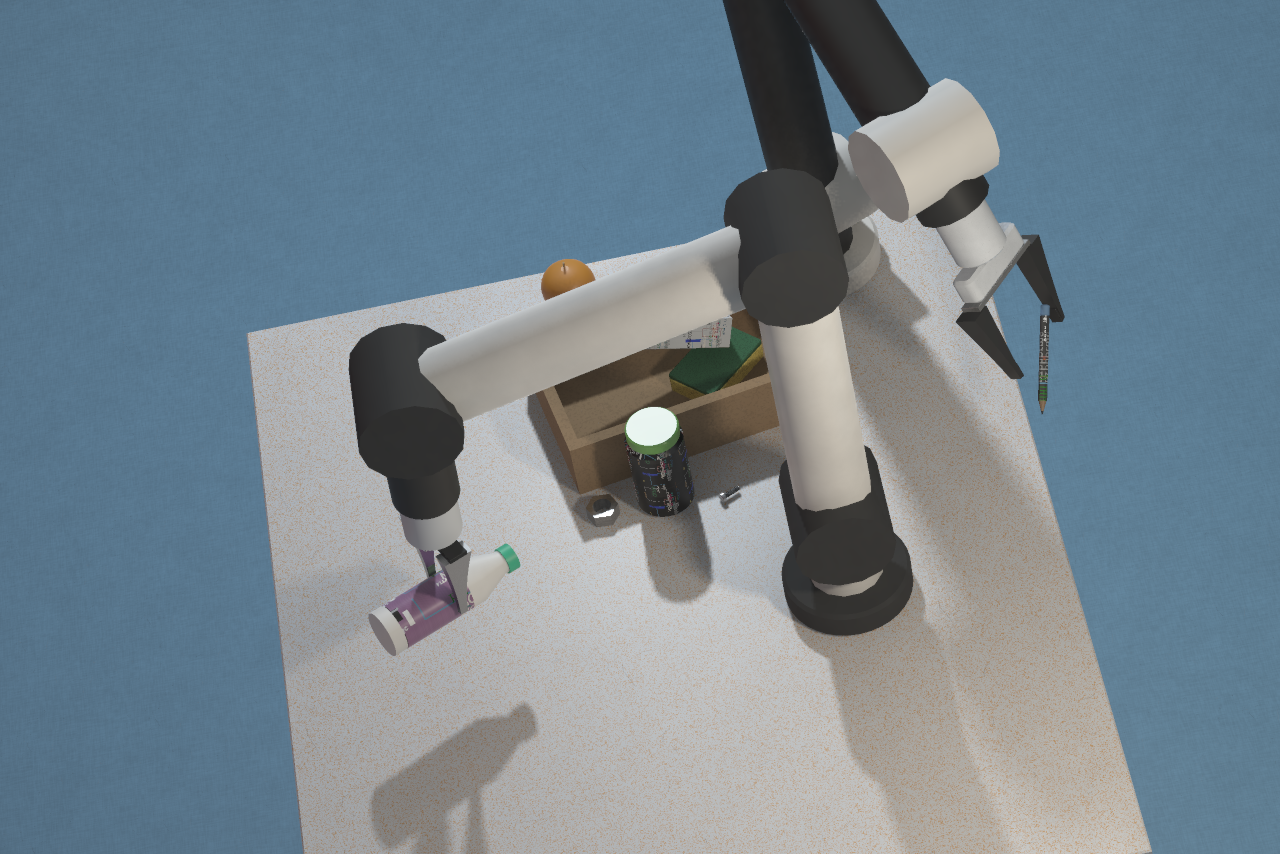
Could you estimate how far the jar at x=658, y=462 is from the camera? It's 14.5ft away.
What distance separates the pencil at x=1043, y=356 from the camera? The pencil at x=1043, y=356 sits about 14.1ft away.
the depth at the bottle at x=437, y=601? About 14.0ft.
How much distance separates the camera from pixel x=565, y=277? It's about 15.4ft away.
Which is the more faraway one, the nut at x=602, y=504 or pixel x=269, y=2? Pixel x=269, y=2, I'd say.
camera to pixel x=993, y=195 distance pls Roughly 19.5ft from the viewpoint.
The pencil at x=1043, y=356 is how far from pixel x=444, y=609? ~2.3ft
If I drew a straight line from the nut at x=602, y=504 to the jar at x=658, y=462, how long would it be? approx 0.4ft
